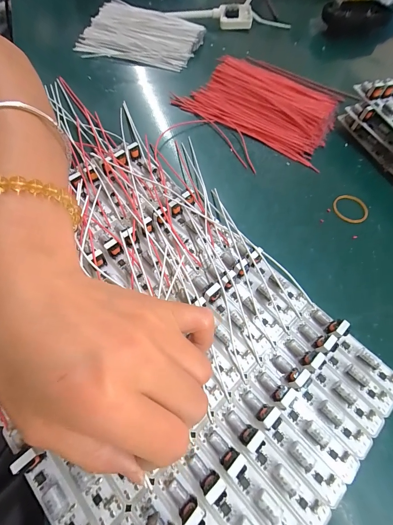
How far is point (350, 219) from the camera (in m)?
0.241
